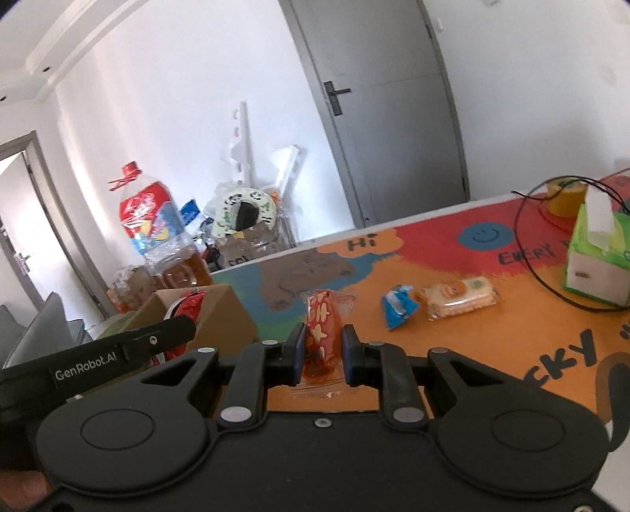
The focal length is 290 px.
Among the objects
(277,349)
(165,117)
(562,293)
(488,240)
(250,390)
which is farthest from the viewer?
(165,117)

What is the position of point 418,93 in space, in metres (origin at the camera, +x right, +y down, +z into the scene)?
(0.604, -1.061, 1.589)

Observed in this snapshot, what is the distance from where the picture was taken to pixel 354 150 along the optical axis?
1811 millimetres

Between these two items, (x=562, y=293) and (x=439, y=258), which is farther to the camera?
(x=439, y=258)

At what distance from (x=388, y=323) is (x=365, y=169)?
66.68 inches

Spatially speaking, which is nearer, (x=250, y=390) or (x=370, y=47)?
(x=250, y=390)

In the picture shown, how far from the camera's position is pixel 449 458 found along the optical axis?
41 mm

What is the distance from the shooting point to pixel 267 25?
1394 mm

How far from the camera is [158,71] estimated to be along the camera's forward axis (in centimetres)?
151.1

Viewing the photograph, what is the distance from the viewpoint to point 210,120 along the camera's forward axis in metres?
1.715

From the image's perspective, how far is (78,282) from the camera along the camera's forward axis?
214.8 centimetres

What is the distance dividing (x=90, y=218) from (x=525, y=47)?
129.33 inches

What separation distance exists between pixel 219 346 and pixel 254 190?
4.780 feet

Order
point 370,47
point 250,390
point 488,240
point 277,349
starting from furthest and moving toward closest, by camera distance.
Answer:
point 370,47
point 488,240
point 277,349
point 250,390

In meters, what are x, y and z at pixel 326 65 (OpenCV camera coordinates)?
(0.016, -1.200, 1.535)

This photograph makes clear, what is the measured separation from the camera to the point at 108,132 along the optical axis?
1.712 metres

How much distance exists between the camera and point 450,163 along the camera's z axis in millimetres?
1811

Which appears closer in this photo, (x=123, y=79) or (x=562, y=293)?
(x=562, y=293)

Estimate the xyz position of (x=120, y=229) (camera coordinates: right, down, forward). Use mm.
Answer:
(-1812, -272, 2156)

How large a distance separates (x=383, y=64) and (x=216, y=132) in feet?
3.865

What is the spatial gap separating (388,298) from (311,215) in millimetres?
1756

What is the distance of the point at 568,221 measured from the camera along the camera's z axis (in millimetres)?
367

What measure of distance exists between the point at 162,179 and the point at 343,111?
4.608 ft
